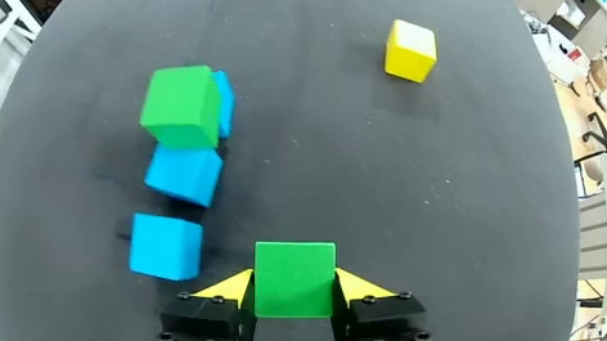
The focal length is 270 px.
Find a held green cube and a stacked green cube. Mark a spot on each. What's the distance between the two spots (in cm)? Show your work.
Held green cube: at (293, 278), depth ≈ 9.9 cm
Stacked green cube: at (180, 107), depth ≈ 10.9 cm
Gap across the image ≈ 8.5 cm
Depth gap = 10.9 - 9.9 = 1.0 cm
Distance = √(gap across the image² + depth gap²) = √(8.5² + 1.0²) = 8.6 cm
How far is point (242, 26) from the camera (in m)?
0.198
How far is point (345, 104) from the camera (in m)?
0.176
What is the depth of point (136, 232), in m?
0.120
